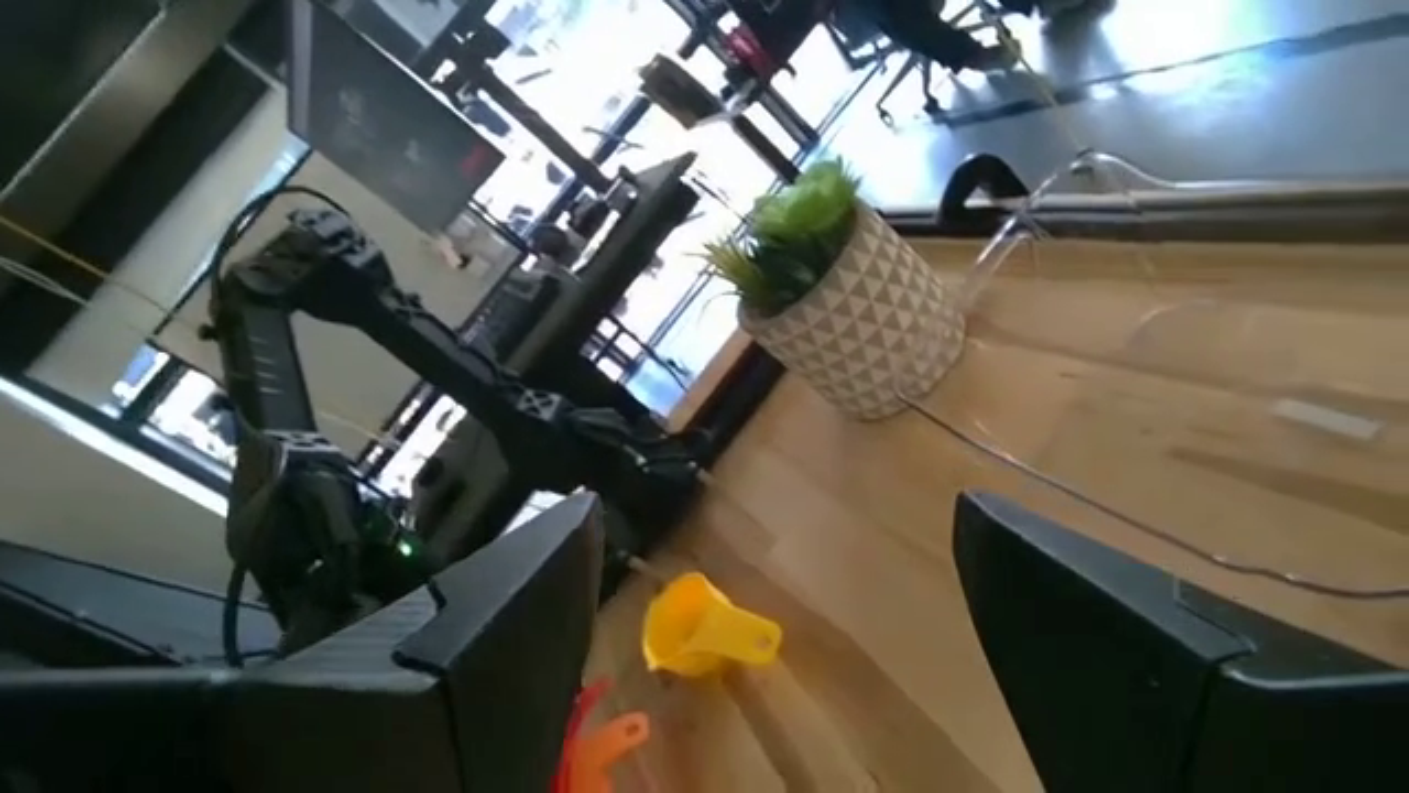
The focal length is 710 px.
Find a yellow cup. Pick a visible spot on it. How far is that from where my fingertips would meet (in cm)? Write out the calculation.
Where the fingertips would meet: at (786, 518), depth: about 10.9 cm
Yellow cup: at (701, 631), depth: about 48.9 cm
Forward = object depth - fingertip depth = 48.9 - 10.9 = 38.0 cm
Right of the fingertips: about -2.2 cm
Down from the fingertips: about 14.2 cm
Total distance = sqrt(forward^2 + right^2 + down^2) = sqrt(38.0^2 + (-2.2)^2 + 14.2^2) = 40.6 cm
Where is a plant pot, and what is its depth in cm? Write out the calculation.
Pixel: (868, 338)
Edge pixels: (805, 379), (920, 261)
Apparent size = sqrt((920 - 805)^2 + (379 - 261)^2) = 165 px
Actual size: about 12.0 cm
Distance from the camera = focal length * actual size / apparent size = 710 * 12.0 / 165 = 51.6 cm
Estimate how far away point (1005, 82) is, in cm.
281.6
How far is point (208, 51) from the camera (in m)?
2.70
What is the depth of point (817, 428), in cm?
61.8
